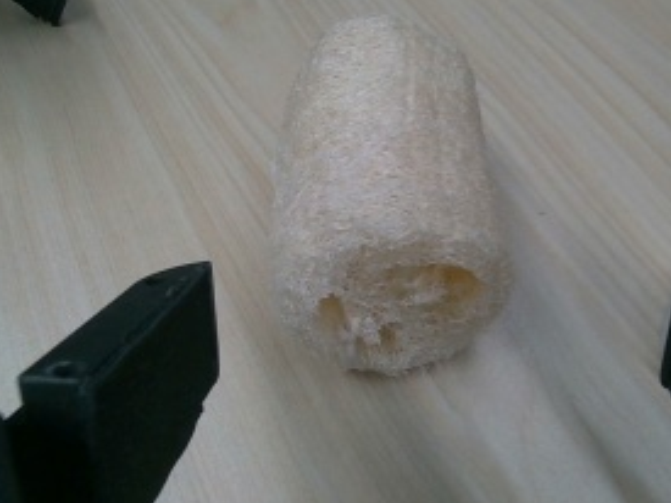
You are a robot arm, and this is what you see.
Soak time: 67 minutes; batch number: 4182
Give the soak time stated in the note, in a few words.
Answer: 67 minutes
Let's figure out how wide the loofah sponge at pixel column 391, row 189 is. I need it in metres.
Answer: 0.055m
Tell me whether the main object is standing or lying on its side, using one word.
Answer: Lying
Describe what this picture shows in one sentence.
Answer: A pale, cylindrical loofah sponge lies on a light wood-grain surface, with black gripper parts at the edges of the view.
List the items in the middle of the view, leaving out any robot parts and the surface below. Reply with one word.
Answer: Loofah
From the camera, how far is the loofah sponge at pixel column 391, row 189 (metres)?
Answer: 0.122m
